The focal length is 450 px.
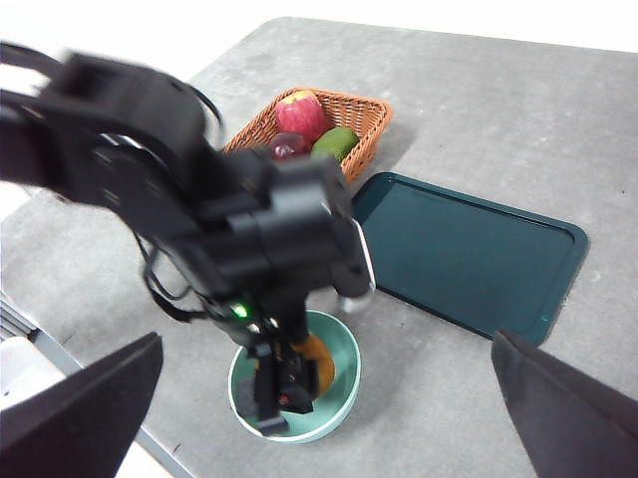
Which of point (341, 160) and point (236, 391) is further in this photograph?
point (341, 160)

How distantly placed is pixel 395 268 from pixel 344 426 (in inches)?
6.92

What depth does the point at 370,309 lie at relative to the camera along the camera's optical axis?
477 mm

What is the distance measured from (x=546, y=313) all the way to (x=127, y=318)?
0.463 metres

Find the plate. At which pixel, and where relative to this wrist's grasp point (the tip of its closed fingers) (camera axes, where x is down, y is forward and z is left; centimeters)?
(464, 254), offset (-1.1, 36.8, -14.9)

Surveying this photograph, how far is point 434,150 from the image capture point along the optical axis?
61.4 cm

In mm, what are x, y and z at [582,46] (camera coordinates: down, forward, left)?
(-295, 692, -392)

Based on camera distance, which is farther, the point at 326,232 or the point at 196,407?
the point at 196,407

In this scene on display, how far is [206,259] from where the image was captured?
0.253 meters

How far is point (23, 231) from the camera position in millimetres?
700

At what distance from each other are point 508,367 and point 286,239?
0.150 metres

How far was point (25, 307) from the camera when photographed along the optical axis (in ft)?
1.945

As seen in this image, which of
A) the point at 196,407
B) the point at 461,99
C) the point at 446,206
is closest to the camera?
the point at 196,407

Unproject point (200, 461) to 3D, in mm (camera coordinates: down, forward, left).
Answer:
(206, 415, 116)

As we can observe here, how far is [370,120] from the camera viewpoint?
618 millimetres

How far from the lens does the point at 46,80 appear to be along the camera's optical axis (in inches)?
8.88

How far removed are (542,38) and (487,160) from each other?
0.965 feet

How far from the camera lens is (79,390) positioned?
0.294ft
